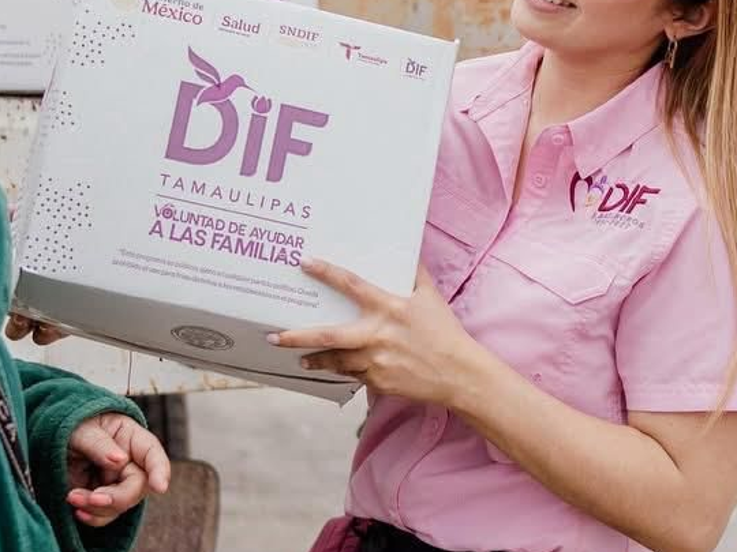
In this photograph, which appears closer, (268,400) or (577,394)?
(577,394)

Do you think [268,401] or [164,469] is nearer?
[164,469]

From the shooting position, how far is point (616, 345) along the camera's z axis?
178cm

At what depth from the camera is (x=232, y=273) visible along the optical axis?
64.0 inches

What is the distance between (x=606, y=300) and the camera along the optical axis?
1.75m

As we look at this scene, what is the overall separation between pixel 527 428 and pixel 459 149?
1.21 ft

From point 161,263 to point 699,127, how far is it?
24.7 inches

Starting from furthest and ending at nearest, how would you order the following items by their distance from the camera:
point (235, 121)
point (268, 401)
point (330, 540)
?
point (268, 401) → point (330, 540) → point (235, 121)

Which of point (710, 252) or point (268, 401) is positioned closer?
point (710, 252)

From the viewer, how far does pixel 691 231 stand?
175 cm

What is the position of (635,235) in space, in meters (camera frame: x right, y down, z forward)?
(0.28, -0.04, 1.76)

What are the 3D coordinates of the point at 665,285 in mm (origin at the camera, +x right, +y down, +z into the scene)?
(303, 8, 1744)

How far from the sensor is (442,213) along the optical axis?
1.87m

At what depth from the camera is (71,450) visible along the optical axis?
5.47 ft

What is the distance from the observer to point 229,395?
6833mm

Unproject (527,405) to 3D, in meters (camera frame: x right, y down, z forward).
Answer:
(0.16, 0.13, 1.68)

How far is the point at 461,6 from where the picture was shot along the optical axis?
11.0 ft

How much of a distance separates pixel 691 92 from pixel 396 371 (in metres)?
0.50

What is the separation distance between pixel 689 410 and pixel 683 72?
1.31ft

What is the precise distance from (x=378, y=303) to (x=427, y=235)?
9.6 inches

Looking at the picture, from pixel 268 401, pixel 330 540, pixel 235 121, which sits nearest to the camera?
pixel 235 121

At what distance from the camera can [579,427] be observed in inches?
66.9

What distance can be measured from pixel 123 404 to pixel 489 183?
19.3 inches
